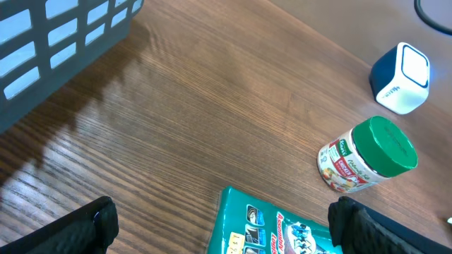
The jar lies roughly 0.203 m from the fingertips.
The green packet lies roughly 0.116 m from the fingertips.
